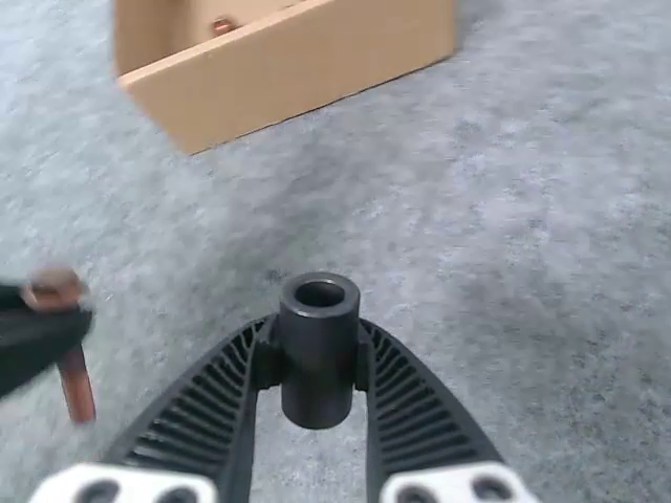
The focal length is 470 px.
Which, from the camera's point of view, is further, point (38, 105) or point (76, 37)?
point (76, 37)

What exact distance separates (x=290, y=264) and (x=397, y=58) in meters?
0.137

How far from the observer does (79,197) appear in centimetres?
32.2

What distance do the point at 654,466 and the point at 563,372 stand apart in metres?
0.046

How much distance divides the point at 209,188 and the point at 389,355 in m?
0.220

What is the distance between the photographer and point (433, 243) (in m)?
0.244

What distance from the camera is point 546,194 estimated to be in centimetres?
23.9

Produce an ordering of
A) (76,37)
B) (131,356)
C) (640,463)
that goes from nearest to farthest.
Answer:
1. (640,463)
2. (131,356)
3. (76,37)

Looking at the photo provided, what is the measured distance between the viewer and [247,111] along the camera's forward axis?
0.290 meters

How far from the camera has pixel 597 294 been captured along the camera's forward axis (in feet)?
0.702

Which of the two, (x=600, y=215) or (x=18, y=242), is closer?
(x=600, y=215)

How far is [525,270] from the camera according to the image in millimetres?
226

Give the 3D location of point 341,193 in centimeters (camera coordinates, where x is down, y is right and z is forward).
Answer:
(-3.4, -0.2, 27.1)

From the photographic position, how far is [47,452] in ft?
0.815

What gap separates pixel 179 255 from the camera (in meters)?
0.281

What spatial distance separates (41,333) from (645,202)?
0.255 metres

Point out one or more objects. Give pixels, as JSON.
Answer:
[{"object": "upright sleeve", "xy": [317, 304]}]

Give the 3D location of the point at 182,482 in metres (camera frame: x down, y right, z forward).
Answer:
(0.036, -0.025, 0.073)
